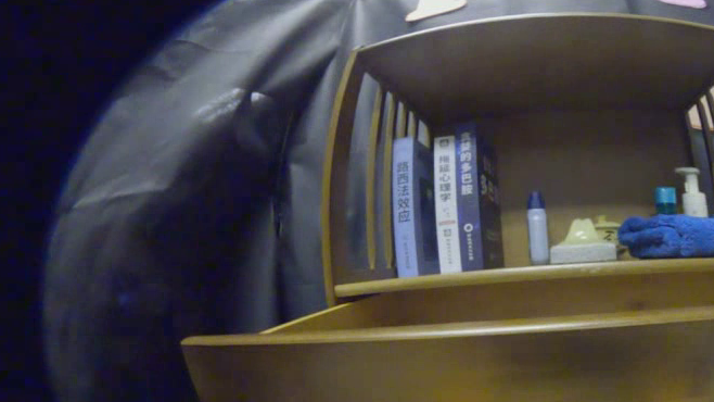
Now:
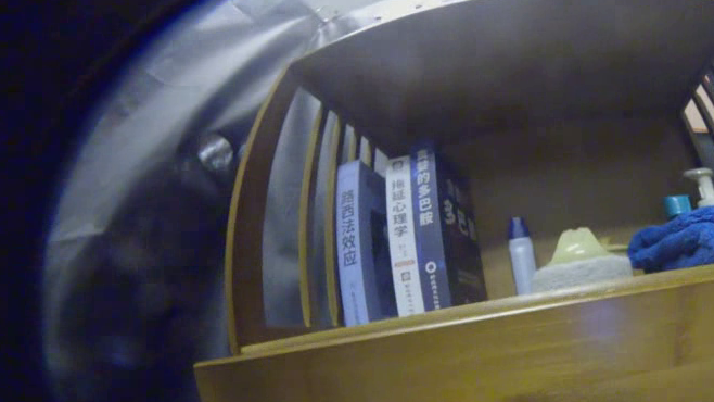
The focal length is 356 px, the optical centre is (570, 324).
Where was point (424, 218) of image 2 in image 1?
[465, 189]
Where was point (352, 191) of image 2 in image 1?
[406, 163]
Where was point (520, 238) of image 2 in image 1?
[536, 209]
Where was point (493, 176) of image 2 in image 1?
[517, 151]
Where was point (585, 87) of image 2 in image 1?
[605, 86]
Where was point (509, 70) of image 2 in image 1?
[544, 70]
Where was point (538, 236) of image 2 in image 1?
[552, 210]
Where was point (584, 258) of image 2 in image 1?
[585, 242]
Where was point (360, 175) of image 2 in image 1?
[413, 150]
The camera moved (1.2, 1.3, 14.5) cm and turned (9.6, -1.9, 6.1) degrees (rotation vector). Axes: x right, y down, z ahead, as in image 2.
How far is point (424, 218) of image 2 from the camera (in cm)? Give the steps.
Same point in image 1: (465, 189)
Lens distortion: too large to triangulate
Depth by eye ≈ 37.9 cm
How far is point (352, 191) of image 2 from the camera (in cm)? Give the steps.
Same point in image 1: (406, 163)
Lens distortion: too large to triangulate
Depth by eye ≈ 34.6 cm
